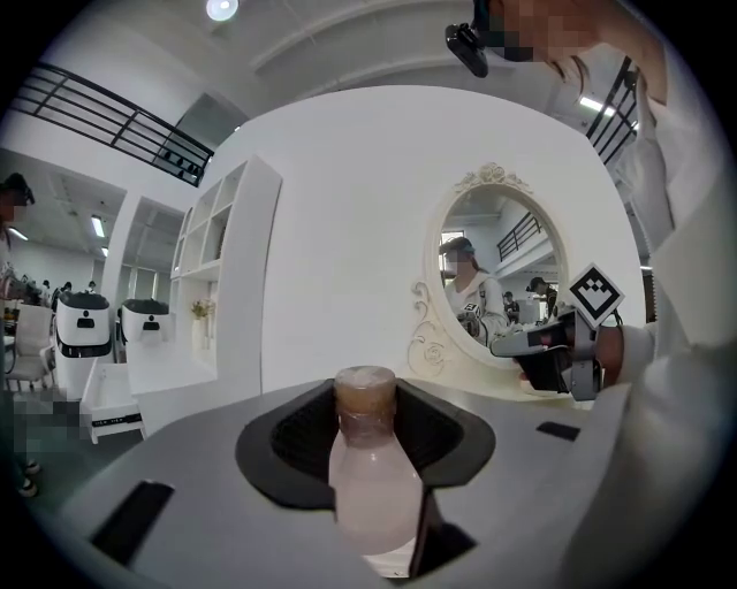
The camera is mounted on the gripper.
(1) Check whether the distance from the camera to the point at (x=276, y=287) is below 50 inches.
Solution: Yes.
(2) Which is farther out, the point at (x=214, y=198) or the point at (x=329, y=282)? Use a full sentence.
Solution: Between the point at (x=214, y=198) and the point at (x=329, y=282), the one lying at greater depth is the point at (x=214, y=198).
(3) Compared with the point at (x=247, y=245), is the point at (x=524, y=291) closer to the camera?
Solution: Yes.
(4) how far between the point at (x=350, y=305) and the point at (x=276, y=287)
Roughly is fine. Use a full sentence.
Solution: Going straight from the point at (x=350, y=305) to the point at (x=276, y=287) covers 16 inches.
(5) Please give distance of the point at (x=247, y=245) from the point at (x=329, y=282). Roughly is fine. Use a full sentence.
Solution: Measured in 3D, the distance from the point at (x=247, y=245) to the point at (x=329, y=282) is 18 inches.
